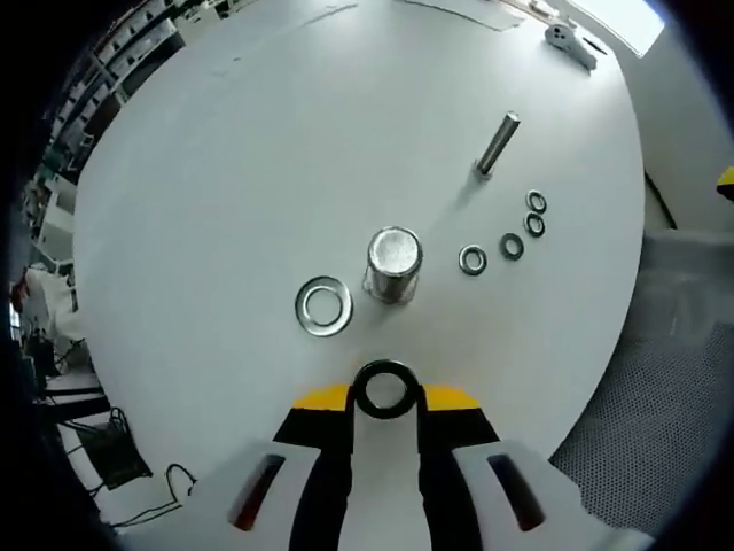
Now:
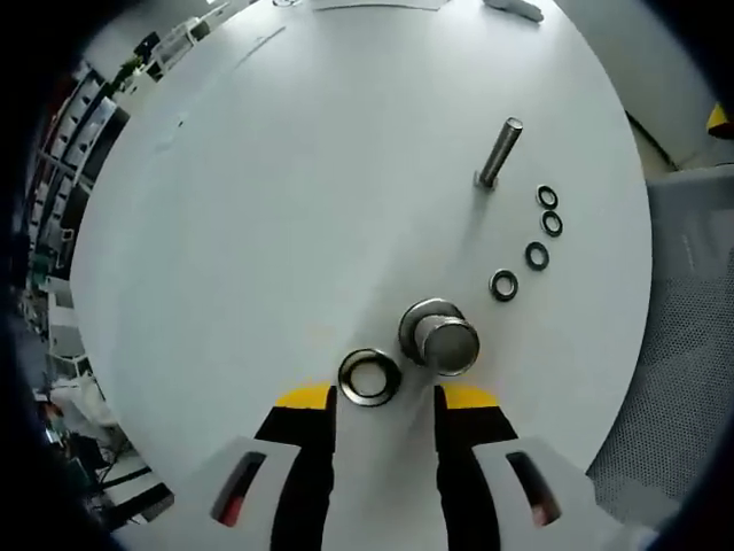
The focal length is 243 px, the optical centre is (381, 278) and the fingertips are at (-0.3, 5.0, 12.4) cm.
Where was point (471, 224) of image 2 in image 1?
[459, 200]
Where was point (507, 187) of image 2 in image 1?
[500, 182]
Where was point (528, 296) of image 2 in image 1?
[494, 277]
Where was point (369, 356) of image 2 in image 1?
[329, 284]
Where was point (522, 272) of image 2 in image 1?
[493, 255]
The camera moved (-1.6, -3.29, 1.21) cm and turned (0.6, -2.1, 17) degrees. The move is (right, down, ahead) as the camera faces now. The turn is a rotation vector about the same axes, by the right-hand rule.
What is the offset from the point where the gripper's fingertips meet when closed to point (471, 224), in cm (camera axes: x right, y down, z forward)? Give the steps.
In image 1: (459, 200)
Lens distortion: too large to triangulate
Depth ≈ 14.5 cm
Right of the camera ≈ 5.8 cm
Down from the camera ≈ -3.4 cm
From the fingertips = (right, down, depth) - fingertips = (5.8, -3.4, 14.5) - (-0.3, 5.0, 12.4) = (6.1, -8.4, 2.1) cm
Would closing now pinch that exact spot? no
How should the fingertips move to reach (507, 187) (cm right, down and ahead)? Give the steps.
In image 1: (500, 182)
Lens distortion: too large to triangulate
Depth ≈ 14.6 cm
Right of the camera ≈ 8.9 cm
Down from the camera ≈ -6.4 cm
From the fingertips = (right, down, depth) - fingertips = (8.9, -6.4, 14.6) - (-0.3, 5.0, 12.4) = (9.2, -11.4, 2.2) cm
Would closing now pinch that exact spot? no
